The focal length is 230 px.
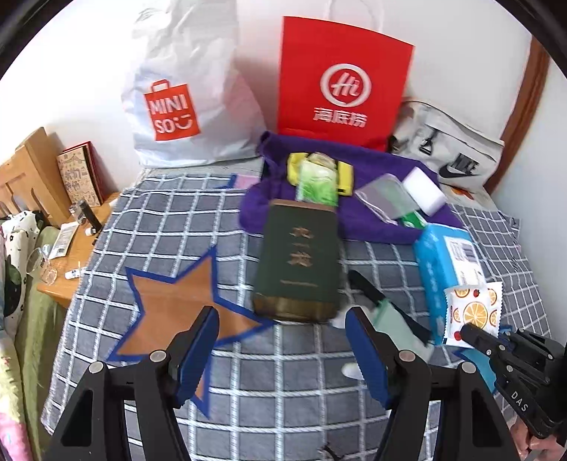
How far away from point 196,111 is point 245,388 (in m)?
0.357

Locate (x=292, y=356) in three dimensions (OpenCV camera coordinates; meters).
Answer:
(0.009, 0.127, 0.208)

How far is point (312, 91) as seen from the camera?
0.348 metres

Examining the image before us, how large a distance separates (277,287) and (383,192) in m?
0.271

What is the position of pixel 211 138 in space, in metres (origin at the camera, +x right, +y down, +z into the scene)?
(-0.115, -0.150, 0.339)

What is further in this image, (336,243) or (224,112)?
(224,112)

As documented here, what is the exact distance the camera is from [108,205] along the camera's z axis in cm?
57.1

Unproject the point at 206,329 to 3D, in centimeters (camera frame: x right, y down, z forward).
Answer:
(-3.5, 4.4, 9.2)

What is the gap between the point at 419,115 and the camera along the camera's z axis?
374 mm

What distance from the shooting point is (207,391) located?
0.175m

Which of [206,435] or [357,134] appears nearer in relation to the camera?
[206,435]

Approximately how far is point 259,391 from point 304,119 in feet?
1.395

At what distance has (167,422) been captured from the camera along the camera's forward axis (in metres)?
0.040

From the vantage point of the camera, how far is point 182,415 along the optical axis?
15.4cm

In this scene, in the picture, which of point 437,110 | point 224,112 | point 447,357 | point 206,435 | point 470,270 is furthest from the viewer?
point 437,110

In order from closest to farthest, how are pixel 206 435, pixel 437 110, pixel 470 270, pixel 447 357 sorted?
pixel 206 435
pixel 447 357
pixel 470 270
pixel 437 110

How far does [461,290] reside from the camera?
17.0 centimetres

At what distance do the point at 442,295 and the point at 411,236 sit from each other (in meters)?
0.101

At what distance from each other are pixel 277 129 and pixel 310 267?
12.49 inches

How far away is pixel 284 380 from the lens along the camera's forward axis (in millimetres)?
191

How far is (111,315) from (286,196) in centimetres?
29.7

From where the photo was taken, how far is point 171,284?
24.6 cm
